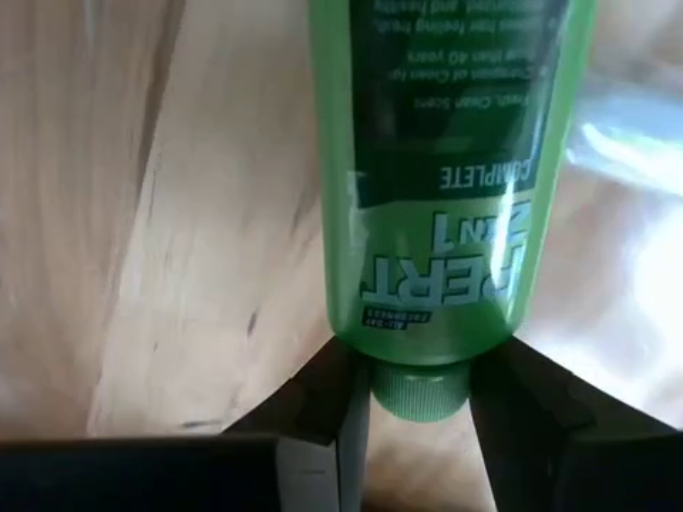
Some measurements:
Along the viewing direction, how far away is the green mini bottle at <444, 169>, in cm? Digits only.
6.4
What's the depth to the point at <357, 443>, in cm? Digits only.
7.7
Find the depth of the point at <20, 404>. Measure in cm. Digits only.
16.7
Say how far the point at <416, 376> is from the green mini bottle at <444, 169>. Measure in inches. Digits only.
1.6
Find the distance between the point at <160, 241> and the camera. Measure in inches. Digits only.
4.9
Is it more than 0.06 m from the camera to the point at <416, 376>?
yes
